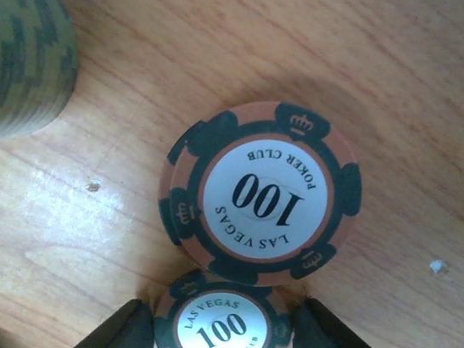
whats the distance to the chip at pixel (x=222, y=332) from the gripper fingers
0.8 cm.

